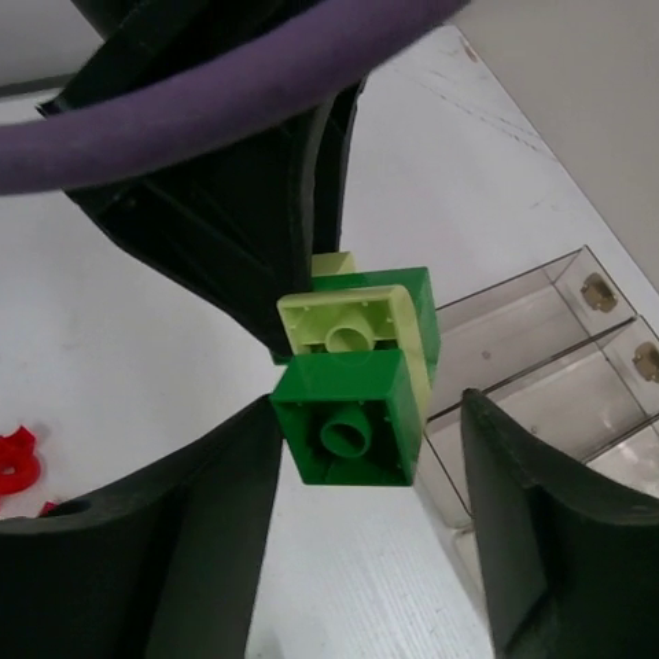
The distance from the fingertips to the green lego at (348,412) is 1.9cm.
